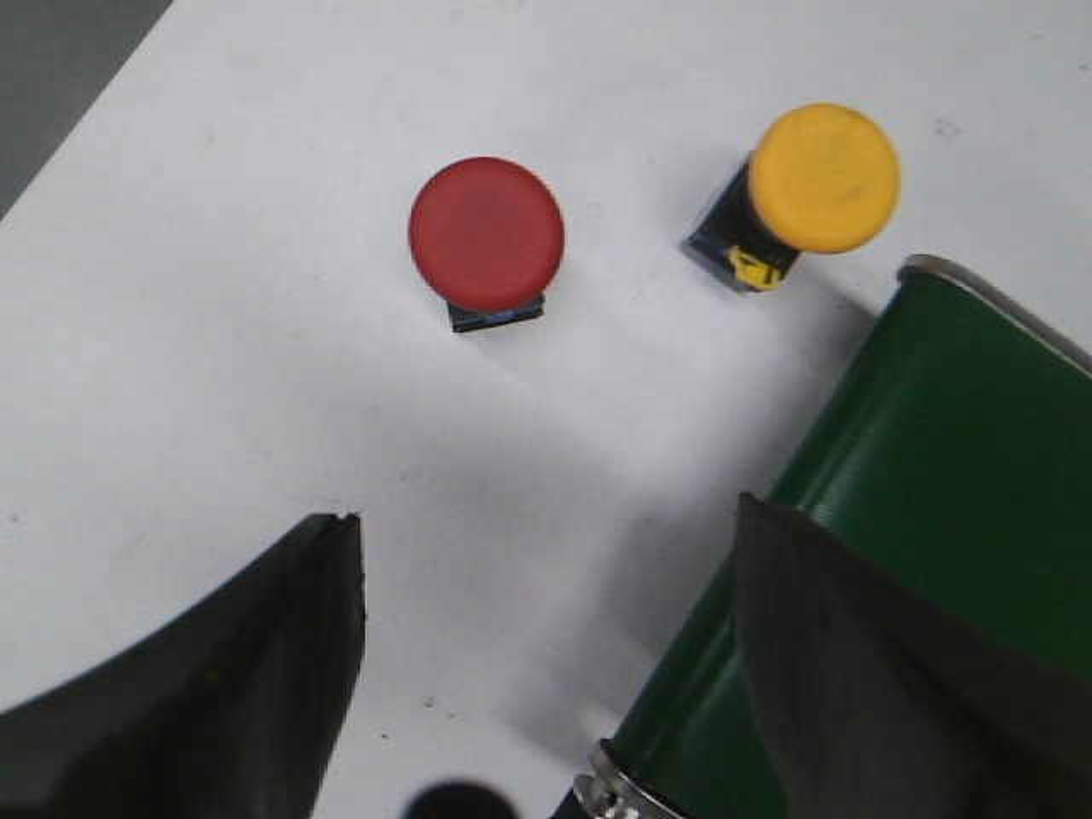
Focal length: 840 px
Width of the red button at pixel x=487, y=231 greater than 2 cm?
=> yes
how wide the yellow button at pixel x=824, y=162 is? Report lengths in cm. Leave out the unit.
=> 3.8
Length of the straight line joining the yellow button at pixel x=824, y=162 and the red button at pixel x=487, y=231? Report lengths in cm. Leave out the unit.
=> 8.8
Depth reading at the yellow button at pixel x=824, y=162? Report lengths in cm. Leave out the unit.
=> 21.6
